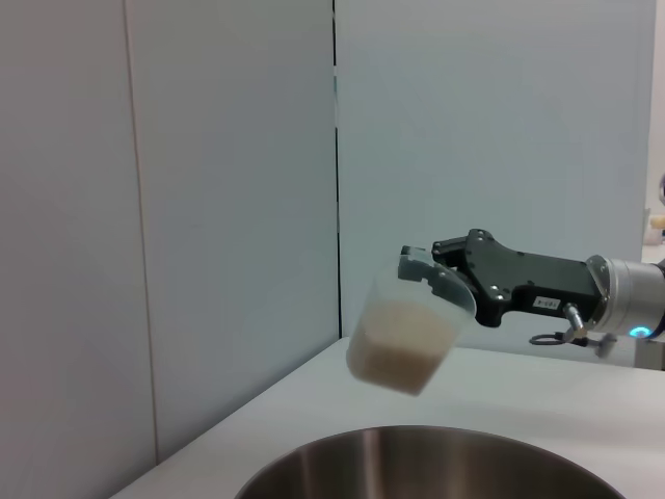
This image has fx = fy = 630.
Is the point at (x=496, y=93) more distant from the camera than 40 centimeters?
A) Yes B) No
A

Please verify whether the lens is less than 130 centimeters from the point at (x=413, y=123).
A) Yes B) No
A

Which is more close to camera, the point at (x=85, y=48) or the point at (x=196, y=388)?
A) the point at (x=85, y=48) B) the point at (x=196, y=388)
A

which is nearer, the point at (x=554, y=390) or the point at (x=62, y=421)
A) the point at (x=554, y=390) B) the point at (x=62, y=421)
B

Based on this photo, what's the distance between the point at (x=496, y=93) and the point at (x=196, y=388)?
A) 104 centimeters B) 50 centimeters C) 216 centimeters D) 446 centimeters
B

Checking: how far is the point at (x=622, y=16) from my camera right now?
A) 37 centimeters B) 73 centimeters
B

